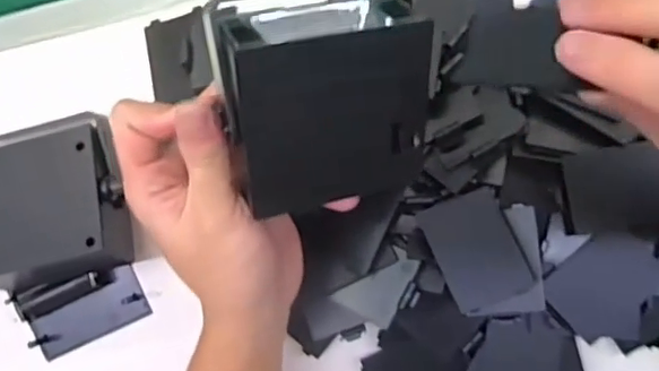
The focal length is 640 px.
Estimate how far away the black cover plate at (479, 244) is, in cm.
36.0
